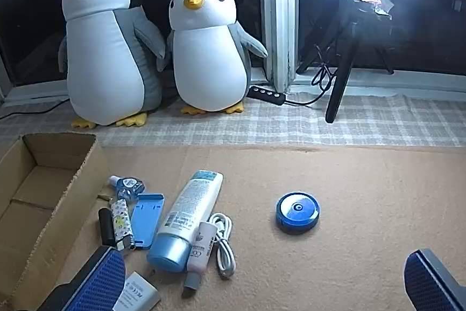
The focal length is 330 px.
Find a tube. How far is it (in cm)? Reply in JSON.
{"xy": [194, 206], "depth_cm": 36.4}
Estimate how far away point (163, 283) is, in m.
0.320
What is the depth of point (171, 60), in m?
0.525
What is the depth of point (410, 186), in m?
0.408
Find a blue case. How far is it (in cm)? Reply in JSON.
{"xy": [149, 203], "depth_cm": 39.9}
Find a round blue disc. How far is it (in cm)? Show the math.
Pixel: (298, 211)
Edge pixels: (275, 212), (319, 212)
Size in the image = 319 - 275 = 44 px
Real size ≈ 5.0 cm
Distance from the camera = focal length × real size / size in the image = 330 × 5.0 / 44 = 37.5 cm
